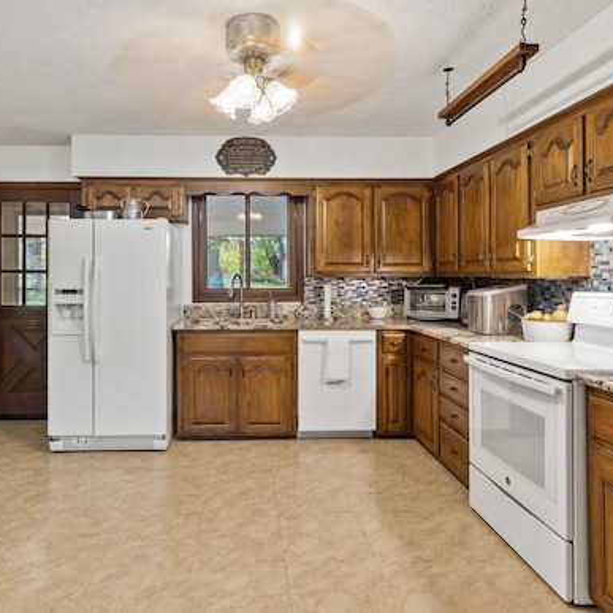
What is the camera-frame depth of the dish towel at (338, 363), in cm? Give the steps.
Edge pixels: (337, 337), (336, 384)
Actual size across the view ≈ 34.6 cm
Size in the image = sqrt((337 - 336)^2 + (384 - 337)^2) = 47 px
Focal length ≈ 520 px
Depth = focal length * actual size / size in the image = 520 * 34.6 / 47 = 382.8 cm
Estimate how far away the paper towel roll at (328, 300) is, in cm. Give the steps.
Edge pixels: (327, 283), (327, 321)
Actual size across the view ≈ 32.3 cm
Size in the image = 321 - 283 = 38 px
Depth = focal length * actual size / size in the image = 520 * 32.3 / 38 = 442.0 cm
